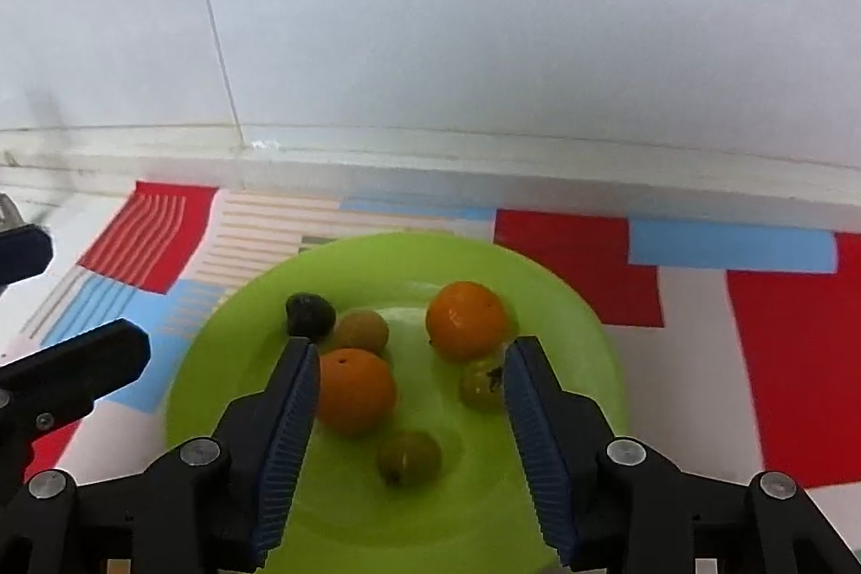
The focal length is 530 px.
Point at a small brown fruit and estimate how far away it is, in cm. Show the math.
Location: (360, 329)
Edge pixels: (335, 328), (389, 334)
Span in the image = √((389 - 335)² + (334 - 328)²) = 54 px
Physical span ≈ 2.7 cm
Depth = focal length × physical span / span in the image = 530 × 2.7 / 54 = 26.5 cm
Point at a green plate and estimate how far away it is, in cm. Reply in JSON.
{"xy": [386, 531], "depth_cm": 19.2}
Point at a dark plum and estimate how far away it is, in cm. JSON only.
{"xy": [310, 313], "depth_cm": 26.9}
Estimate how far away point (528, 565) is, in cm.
16.4
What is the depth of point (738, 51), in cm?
25.8
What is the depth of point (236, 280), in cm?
32.9
